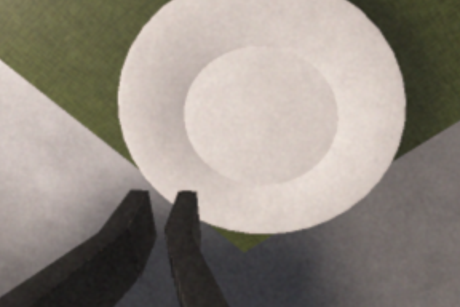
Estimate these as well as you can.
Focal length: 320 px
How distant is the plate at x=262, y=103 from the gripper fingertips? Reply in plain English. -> Around 13.1 cm to the plate at x=262, y=103.
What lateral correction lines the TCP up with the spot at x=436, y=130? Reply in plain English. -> Best guess: 16.5 cm right.
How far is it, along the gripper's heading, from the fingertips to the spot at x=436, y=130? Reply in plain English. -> 12.6 cm along the approach axis.
